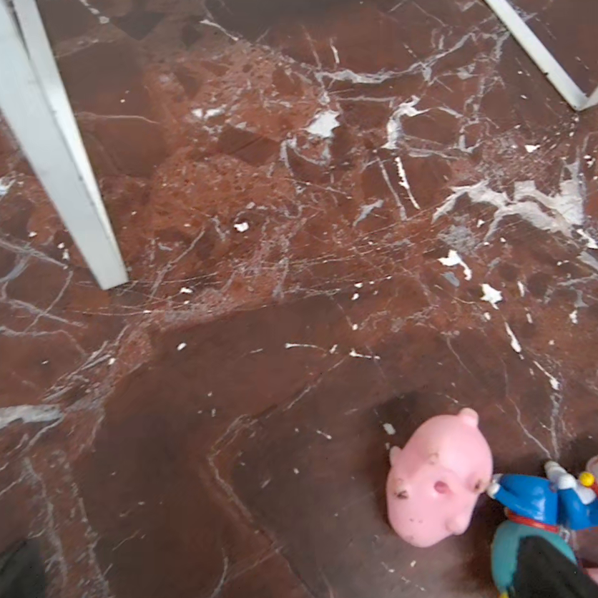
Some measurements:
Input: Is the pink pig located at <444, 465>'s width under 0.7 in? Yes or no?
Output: No.
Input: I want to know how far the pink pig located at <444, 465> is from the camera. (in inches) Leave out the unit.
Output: 6.7
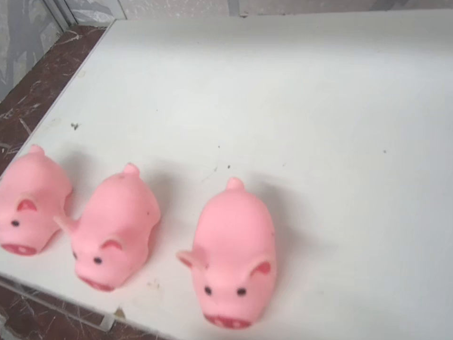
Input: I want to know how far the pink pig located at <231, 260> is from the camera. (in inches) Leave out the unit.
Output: 4.2
